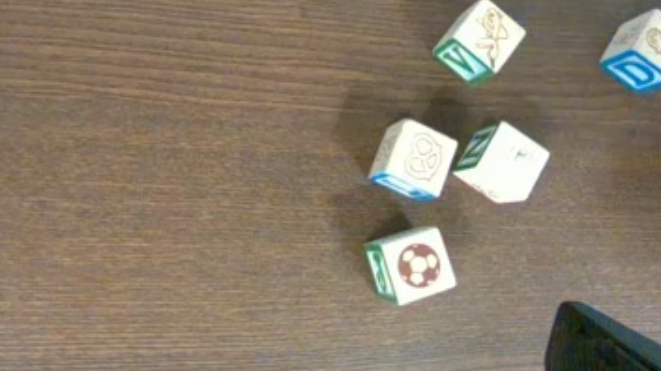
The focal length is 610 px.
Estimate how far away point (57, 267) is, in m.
0.302
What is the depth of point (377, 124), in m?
0.336
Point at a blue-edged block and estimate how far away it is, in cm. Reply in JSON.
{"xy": [633, 70], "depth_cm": 34.3}
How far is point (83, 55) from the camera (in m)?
0.324
